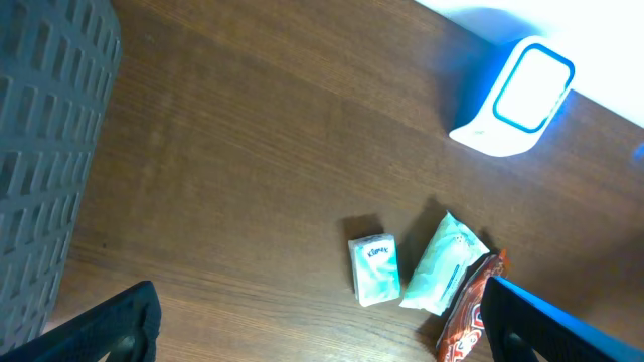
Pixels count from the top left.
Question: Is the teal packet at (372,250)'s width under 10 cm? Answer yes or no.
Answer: yes

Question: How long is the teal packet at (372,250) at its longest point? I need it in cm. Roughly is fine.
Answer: 8 cm

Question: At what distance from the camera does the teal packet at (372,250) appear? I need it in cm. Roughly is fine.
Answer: 38 cm

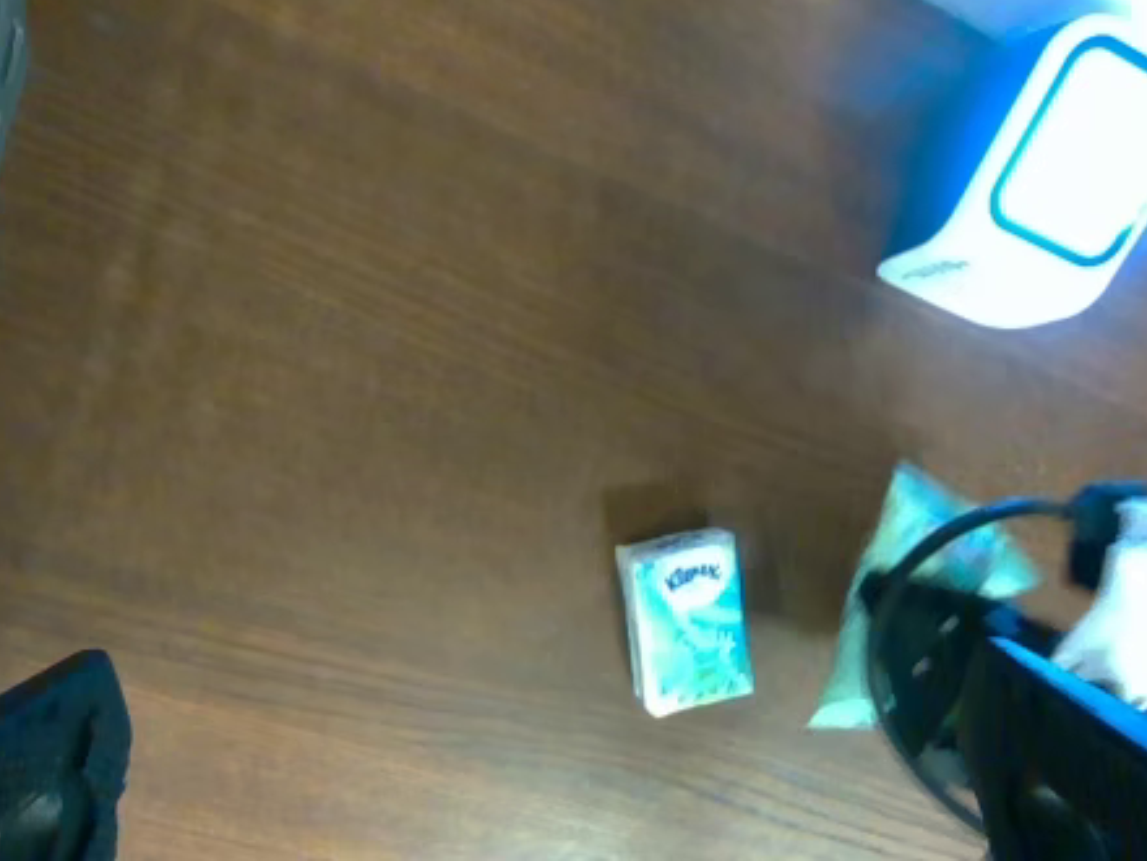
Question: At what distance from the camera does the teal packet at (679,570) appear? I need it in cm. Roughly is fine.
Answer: 38 cm

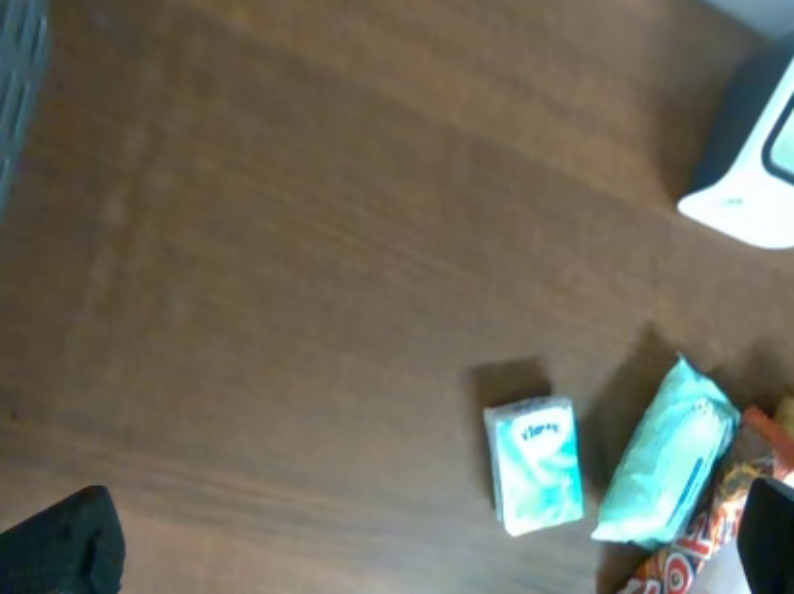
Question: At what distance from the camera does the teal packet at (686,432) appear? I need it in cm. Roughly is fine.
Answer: 40 cm

